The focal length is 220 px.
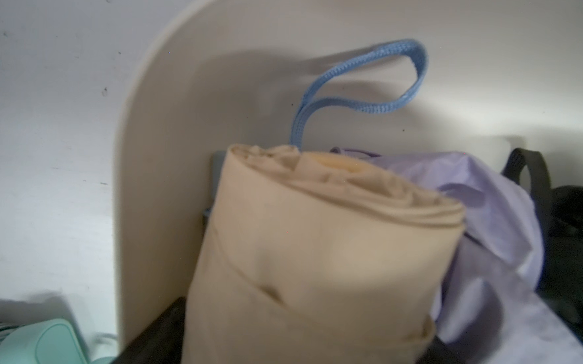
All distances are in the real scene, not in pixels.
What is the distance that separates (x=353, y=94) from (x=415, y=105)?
0.036m

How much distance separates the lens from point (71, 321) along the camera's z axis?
0.151 metres

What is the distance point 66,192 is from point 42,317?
0.089 meters

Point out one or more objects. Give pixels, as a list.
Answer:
- box wall (165, 124)
- beige umbrella (316, 247)

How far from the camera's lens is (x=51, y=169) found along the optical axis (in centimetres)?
13.5

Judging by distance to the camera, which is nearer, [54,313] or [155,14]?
[155,14]

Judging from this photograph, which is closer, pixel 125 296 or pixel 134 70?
pixel 125 296

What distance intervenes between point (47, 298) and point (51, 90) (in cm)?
13.0

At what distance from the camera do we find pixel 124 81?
127mm

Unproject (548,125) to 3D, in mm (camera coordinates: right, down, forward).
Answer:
(147, -31, 130)

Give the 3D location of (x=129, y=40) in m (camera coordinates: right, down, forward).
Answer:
(-0.092, -0.076, 0.124)

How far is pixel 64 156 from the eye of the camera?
133 millimetres

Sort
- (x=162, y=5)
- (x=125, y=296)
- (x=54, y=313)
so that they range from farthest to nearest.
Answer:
(x=54, y=313), (x=162, y=5), (x=125, y=296)

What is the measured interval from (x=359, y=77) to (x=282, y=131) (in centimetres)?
5.3

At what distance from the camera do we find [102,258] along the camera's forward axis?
0.144m

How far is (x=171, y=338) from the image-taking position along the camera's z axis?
7.6 centimetres

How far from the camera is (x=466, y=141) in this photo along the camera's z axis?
0.132 metres

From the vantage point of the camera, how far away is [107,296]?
148mm
